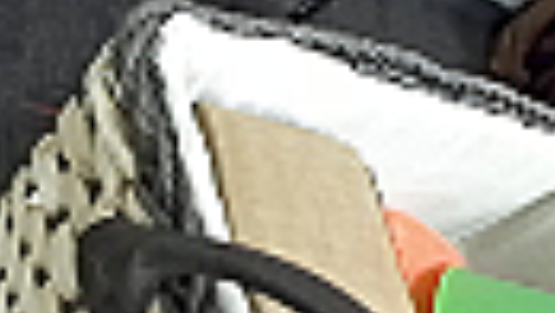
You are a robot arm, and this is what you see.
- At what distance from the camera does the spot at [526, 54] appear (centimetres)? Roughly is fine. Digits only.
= 166
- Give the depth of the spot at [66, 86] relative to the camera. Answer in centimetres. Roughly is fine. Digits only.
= 87
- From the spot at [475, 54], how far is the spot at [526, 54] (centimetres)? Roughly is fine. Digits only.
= 16
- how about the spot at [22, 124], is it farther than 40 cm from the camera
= Yep.
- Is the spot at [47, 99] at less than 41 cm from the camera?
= Nope.
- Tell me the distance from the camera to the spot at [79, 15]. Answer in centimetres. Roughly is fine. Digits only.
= 91
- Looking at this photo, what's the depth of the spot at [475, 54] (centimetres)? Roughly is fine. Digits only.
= 165
